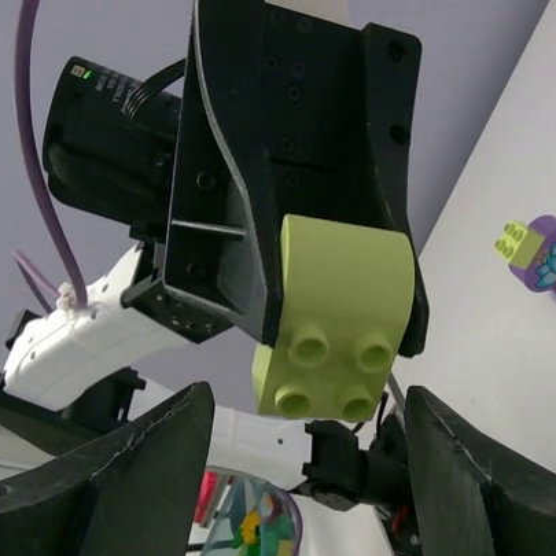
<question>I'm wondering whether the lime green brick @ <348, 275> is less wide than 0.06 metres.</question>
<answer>yes</answer>
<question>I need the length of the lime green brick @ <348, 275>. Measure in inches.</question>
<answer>It's 1.9 inches long.</answer>
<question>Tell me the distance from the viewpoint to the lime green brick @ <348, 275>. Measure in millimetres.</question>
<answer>Its depth is about 127 millimetres.</answer>
